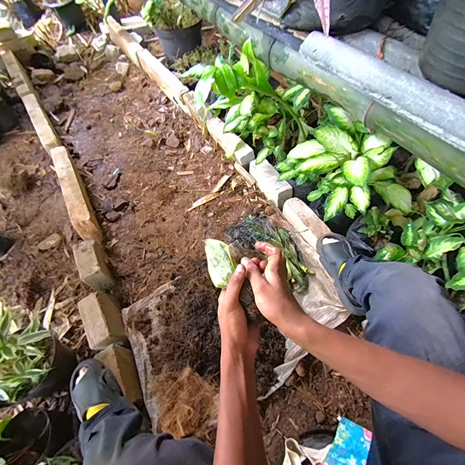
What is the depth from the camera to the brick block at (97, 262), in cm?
101.3
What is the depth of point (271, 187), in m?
1.136
